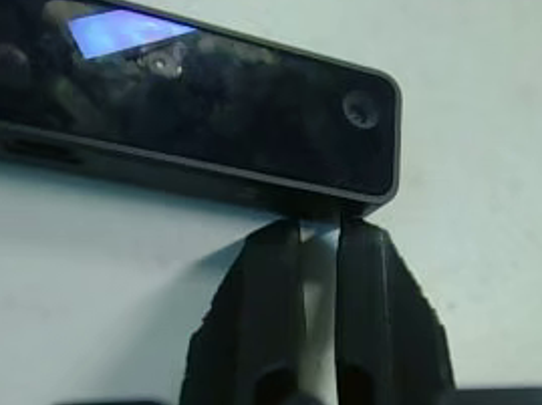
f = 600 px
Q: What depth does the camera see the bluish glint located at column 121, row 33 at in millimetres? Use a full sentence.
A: In this image, the depth of the bluish glint located at column 121, row 33 is roughly 104 mm.
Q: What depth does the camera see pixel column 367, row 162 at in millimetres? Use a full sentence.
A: In this image, the depth of pixel column 367, row 162 is roughly 106 mm.
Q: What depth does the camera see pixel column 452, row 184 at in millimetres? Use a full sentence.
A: In this image, the depth of pixel column 452, row 184 is roughly 132 mm.
